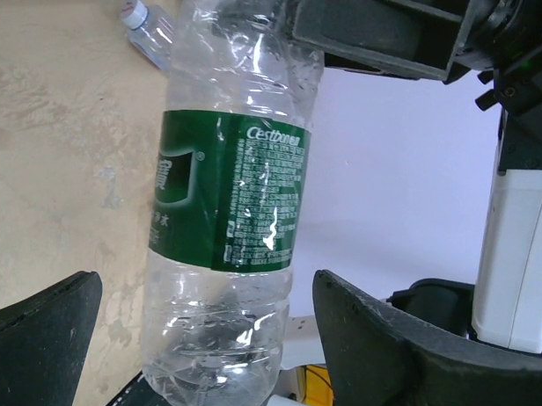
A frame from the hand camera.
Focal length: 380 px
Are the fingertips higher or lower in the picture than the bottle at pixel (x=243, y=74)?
Lower

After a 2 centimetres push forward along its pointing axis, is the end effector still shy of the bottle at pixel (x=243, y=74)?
Yes

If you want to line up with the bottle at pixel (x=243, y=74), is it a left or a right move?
Right

